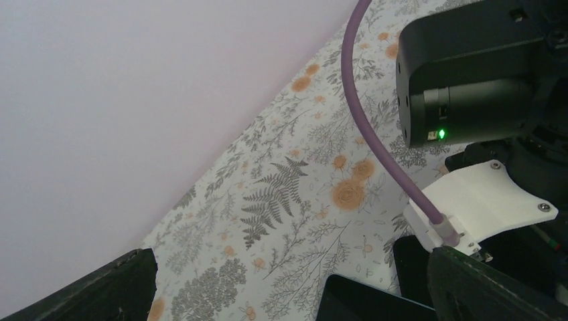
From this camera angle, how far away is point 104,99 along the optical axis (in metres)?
0.40

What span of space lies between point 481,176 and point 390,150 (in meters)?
0.19

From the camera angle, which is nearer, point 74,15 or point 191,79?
point 74,15

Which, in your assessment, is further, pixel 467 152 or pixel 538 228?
pixel 467 152

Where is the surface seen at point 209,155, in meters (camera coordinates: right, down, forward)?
(-0.145, -0.008, 0.554)

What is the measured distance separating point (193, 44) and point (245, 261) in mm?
336

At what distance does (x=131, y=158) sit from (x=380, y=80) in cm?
42.4

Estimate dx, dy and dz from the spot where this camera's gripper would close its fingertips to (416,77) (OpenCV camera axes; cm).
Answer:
(5.9, -7.3, 3.9)

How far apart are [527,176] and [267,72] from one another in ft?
1.49

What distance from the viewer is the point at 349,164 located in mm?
415

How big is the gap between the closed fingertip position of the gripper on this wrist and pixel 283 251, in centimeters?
30.6

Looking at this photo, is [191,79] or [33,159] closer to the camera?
[33,159]

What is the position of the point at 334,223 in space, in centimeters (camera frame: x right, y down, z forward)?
(6.4, 8.2, 37.7)

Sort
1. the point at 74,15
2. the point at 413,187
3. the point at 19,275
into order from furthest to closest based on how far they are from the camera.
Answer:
the point at 19,275
the point at 74,15
the point at 413,187

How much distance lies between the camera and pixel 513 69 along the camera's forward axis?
12.7cm

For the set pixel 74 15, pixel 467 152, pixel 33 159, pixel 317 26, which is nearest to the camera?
pixel 467 152

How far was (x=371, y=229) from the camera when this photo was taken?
35.1 centimetres

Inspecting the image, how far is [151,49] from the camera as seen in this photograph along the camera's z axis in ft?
1.36

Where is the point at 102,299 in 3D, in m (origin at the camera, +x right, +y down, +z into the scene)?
(-0.045, 0.034, 0.070)

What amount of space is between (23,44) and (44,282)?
0.36 m

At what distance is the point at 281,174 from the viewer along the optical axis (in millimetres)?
463

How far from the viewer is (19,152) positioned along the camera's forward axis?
37.0cm

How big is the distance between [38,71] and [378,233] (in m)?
0.46

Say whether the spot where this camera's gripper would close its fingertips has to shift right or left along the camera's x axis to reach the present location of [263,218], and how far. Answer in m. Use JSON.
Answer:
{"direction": "left", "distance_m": 0.034}

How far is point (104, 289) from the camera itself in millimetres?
70

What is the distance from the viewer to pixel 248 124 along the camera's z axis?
22.87 inches

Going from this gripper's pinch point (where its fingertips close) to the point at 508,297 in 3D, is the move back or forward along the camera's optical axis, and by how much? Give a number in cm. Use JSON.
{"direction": "back", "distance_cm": 3.5}
